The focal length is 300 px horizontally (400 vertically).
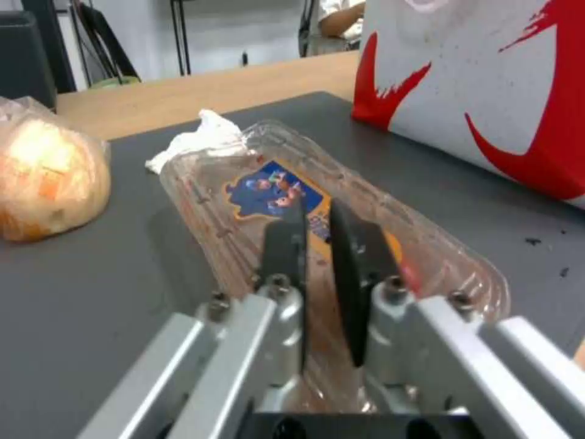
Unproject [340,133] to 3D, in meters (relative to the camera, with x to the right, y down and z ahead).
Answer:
(0.061, -0.081, 0.368)

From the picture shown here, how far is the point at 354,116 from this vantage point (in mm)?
403

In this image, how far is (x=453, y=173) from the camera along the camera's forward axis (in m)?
0.290

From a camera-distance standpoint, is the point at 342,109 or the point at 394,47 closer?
the point at 394,47

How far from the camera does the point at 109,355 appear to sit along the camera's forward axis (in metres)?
0.152

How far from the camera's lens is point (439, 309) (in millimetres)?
78

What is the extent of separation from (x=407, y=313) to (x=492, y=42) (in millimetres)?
226

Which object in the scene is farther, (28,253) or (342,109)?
(342,109)

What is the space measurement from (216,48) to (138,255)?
2752 millimetres

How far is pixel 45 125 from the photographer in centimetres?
21.6

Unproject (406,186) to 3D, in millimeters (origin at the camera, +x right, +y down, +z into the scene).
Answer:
(106, -24, 273)

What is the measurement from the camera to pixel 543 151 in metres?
0.233

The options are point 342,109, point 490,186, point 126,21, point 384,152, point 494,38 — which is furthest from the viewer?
point 126,21

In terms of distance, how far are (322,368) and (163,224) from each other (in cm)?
15.9

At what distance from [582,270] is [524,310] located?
6.2 cm

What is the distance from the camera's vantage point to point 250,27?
2.783m

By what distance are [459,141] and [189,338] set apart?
0.974ft

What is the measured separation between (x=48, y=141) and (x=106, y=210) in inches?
2.15

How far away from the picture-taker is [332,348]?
5.62 inches

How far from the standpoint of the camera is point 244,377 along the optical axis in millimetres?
65

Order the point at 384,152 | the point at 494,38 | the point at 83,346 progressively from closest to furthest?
the point at 83,346 < the point at 494,38 < the point at 384,152

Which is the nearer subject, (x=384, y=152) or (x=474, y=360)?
(x=474, y=360)

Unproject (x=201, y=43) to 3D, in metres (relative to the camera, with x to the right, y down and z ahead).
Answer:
(-0.776, -1.143, 2.532)
